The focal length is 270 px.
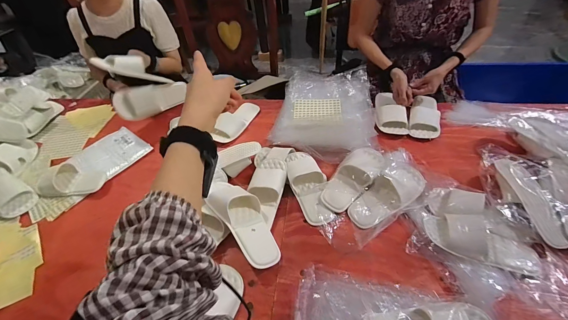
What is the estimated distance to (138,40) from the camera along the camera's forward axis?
1.101 meters

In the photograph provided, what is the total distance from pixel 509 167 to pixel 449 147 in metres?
0.192

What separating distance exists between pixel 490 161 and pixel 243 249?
0.696 m

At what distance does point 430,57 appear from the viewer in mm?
995

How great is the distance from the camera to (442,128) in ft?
2.976

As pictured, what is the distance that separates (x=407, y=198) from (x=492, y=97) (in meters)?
1.844

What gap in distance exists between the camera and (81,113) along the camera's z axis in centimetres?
112.9

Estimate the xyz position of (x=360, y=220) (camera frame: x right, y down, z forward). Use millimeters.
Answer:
(195, 155, 688)

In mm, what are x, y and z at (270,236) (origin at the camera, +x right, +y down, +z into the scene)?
(-33, 191, 669)

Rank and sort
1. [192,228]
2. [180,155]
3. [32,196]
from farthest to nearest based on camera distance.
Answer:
[32,196] → [180,155] → [192,228]

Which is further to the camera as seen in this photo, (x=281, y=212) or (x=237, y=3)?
(x=237, y=3)

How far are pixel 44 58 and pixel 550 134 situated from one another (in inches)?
92.13

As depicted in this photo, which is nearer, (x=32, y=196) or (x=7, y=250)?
(x=7, y=250)

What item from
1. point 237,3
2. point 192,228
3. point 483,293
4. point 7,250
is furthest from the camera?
point 237,3

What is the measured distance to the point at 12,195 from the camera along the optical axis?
801 millimetres

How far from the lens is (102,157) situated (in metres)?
0.903

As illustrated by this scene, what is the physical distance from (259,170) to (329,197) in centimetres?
21.6

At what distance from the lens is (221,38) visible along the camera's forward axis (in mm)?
1229

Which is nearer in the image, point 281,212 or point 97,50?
point 281,212

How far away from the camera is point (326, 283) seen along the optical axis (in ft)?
1.907

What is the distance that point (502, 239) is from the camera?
1.996 feet

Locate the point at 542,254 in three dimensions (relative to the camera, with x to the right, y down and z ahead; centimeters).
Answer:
(56.8, 20.7, 59.0)

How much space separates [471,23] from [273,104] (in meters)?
0.766
